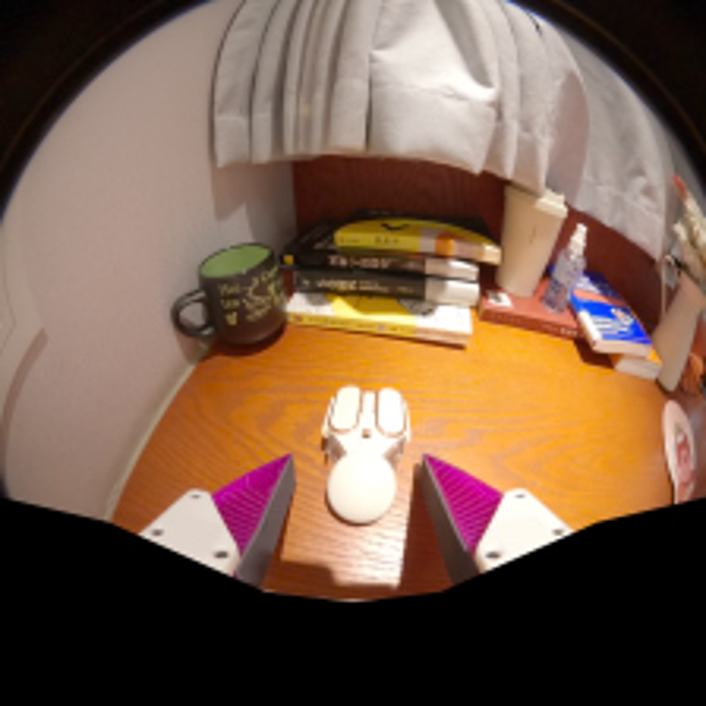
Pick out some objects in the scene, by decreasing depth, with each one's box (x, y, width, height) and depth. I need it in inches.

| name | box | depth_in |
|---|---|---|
| book | [281, 221, 198, 60] | 12.8 |
| book | [479, 277, 101, 63] | 12.4 |
| book | [334, 217, 167, 48] | 12.1 |
| book | [293, 268, 186, 38] | 11.6 |
| book | [287, 293, 186, 54] | 11.4 |
| clear spray bottle | [542, 224, 44, 88] | 10.3 |
| white cup | [495, 186, 72, 110] | 10.3 |
| dark green mug | [170, 243, 117, 104] | 9.2 |
| white computer mouse | [328, 451, 69, 72] | 6.3 |

